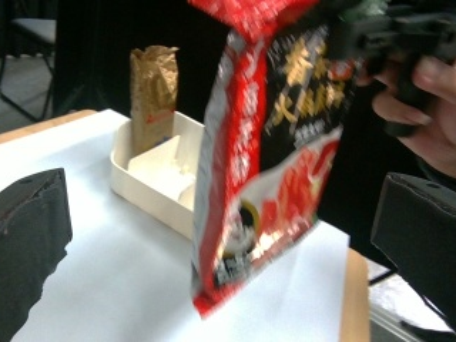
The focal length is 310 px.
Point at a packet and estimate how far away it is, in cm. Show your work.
Location: (153, 64)
Opposite edges: (153, 46), (153, 146)
Apparent span = 146 - 46 = 100 px
Real span ≈ 13.1 cm
Distance = focal length * real span / apparent span = 310 * 13.1 / 100 = 40.6 cm
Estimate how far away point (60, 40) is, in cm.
134.2
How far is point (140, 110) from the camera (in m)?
0.39
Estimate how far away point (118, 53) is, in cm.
119.2
